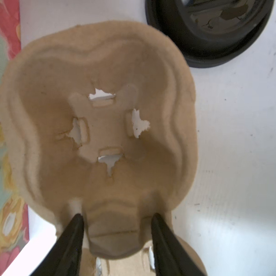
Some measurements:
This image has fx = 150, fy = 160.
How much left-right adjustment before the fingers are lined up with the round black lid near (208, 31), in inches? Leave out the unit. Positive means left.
-2.5
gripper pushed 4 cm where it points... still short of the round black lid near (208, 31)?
yes
